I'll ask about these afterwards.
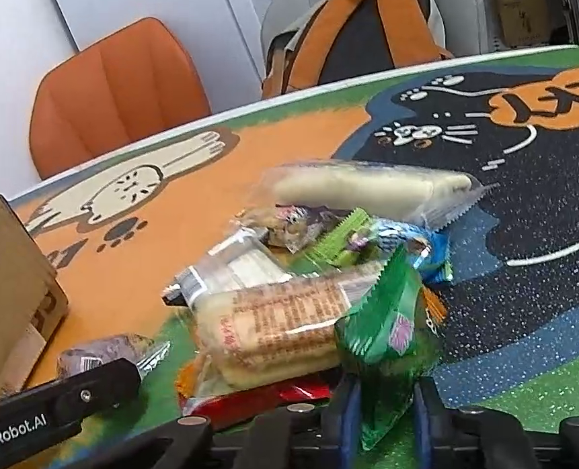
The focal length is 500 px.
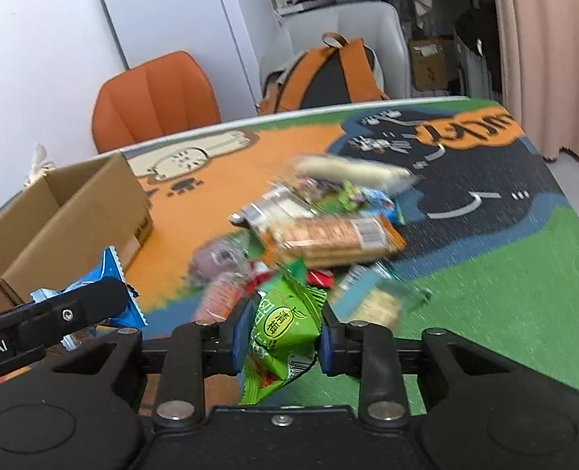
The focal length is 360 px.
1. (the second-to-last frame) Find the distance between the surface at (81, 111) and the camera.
It's roughly 1.181 m from the lens.
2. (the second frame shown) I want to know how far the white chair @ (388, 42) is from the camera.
Approximately 0.786 m.
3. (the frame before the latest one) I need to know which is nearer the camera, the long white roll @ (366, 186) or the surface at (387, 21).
The long white roll @ (366, 186) is closer.
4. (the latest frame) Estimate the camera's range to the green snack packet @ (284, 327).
0.125 m or so.
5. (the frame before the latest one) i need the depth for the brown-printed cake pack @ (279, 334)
Depth: 0.185 m.
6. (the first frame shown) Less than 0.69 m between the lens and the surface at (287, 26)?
No
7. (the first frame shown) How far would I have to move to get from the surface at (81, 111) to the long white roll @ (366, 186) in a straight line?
Roughly 1.121 m.
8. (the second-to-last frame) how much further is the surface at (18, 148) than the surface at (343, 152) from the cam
Around 0.738 m, I think.
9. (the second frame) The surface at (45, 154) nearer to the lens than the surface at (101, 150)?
Yes
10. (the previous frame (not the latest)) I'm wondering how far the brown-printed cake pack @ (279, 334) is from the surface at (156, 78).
Roughly 1.094 m.
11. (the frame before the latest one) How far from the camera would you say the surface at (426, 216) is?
The surface at (426, 216) sits about 0.230 m away.
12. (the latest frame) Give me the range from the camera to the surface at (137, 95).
It's about 1.166 m away.
